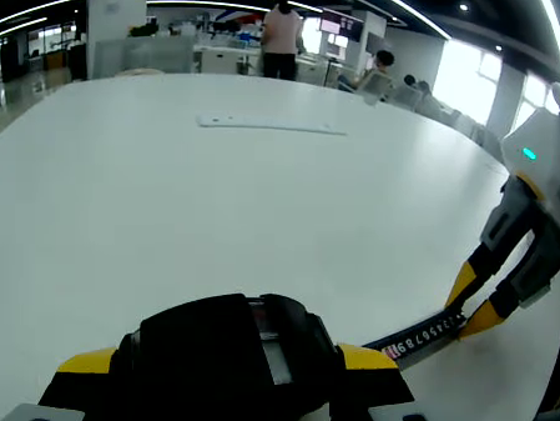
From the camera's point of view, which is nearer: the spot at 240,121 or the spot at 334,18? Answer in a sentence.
It's the spot at 240,121.

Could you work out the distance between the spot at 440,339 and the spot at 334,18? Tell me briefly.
3.996 meters

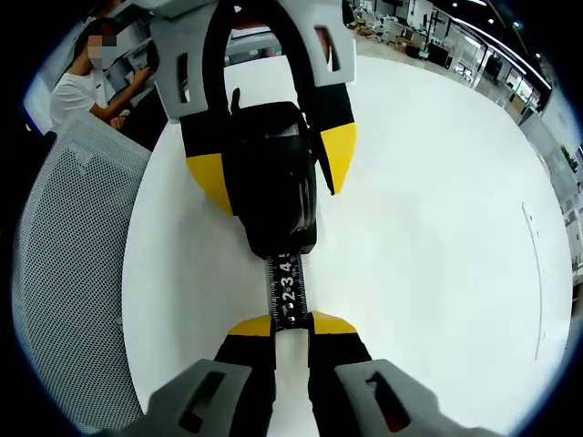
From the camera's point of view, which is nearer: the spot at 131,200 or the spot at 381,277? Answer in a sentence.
It's the spot at 381,277.

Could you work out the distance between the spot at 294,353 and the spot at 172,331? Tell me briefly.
0.103 meters

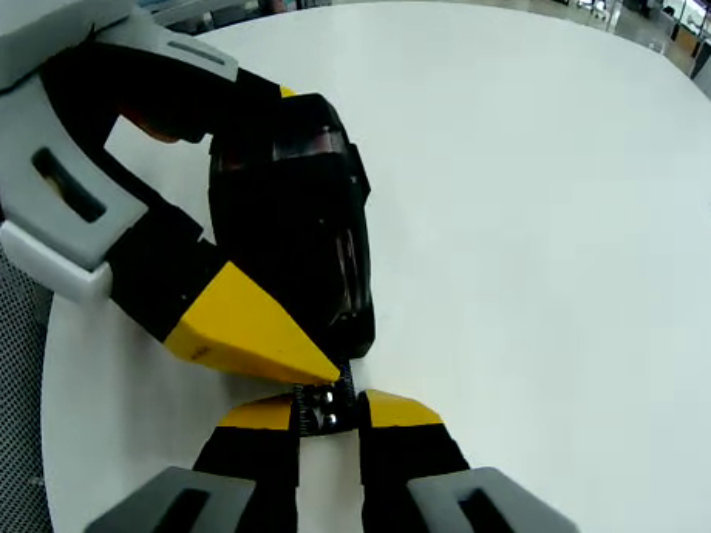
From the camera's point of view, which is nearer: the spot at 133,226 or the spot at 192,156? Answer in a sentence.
It's the spot at 133,226.

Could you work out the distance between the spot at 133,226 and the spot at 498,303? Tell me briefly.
0.148 meters

